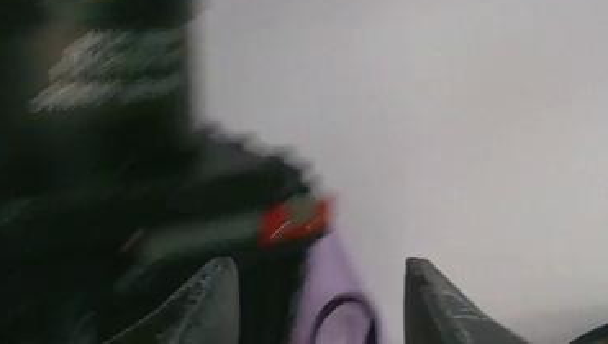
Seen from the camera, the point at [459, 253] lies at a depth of 0.350 metres.
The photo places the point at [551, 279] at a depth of 0.326 metres.
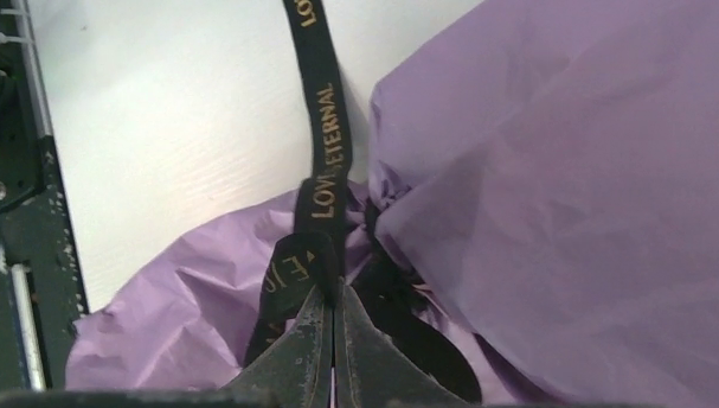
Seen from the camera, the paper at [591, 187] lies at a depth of 0.160 metres.
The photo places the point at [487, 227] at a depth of 0.167 metres.
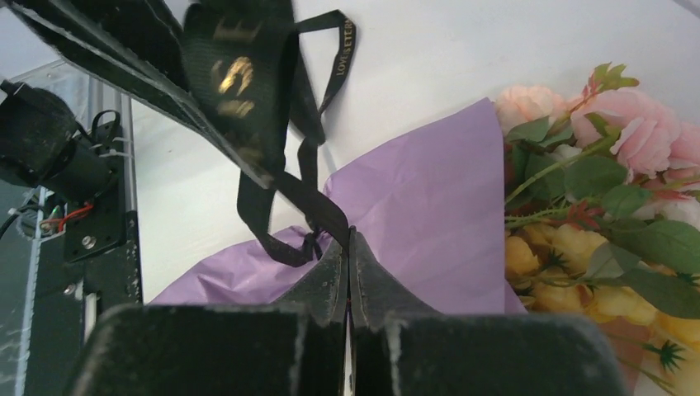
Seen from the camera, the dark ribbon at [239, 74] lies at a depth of 0.088 metres.
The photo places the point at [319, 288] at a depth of 0.087 metres.
